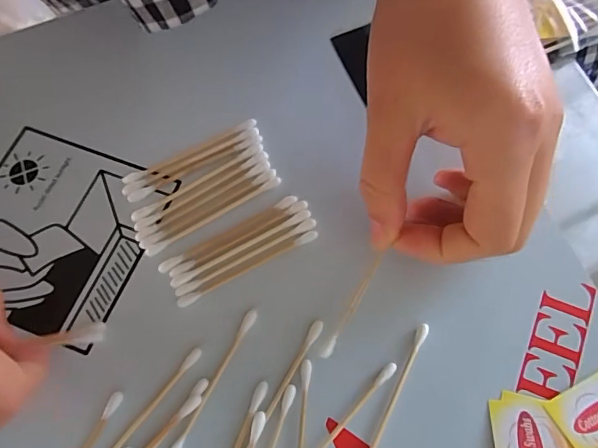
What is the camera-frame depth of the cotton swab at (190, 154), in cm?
22.2
